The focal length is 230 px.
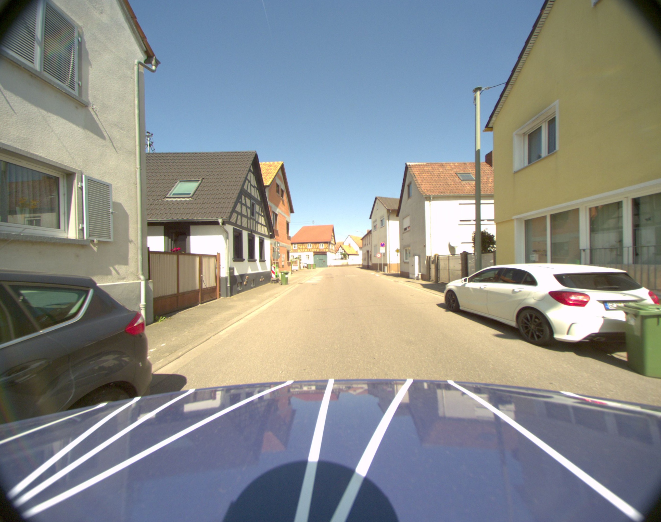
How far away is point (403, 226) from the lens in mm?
21493

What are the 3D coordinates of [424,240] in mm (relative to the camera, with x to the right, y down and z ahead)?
(6521, -1628, 16386)

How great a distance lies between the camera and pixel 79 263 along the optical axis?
13.9 feet

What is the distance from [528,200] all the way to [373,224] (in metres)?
27.9

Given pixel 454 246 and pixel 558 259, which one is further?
pixel 454 246

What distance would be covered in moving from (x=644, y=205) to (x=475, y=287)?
3519 millimetres

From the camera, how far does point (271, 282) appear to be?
1608cm

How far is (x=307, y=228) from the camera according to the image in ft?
203

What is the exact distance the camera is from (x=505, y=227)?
326 inches

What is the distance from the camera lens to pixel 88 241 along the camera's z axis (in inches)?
171

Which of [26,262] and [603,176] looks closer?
[26,262]

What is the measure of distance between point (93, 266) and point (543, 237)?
1159 cm

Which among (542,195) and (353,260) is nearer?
(542,195)

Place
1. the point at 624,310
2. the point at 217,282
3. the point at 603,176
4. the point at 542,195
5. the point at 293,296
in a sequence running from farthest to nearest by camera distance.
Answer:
the point at 293,296
the point at 217,282
the point at 542,195
the point at 603,176
the point at 624,310

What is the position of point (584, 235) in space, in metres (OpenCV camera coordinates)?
(6.36, -0.71, 5.84)

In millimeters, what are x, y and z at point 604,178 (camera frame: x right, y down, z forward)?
(6020, -1871, 5132)

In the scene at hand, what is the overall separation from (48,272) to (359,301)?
7.84 metres

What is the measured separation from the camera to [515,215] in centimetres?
773

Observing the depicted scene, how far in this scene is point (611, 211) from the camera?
540cm

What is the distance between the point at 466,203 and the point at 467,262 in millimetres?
6820

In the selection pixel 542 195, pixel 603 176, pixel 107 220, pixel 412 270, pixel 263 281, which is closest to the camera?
pixel 107 220

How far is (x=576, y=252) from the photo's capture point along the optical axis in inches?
247

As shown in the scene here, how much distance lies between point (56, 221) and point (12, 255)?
915mm
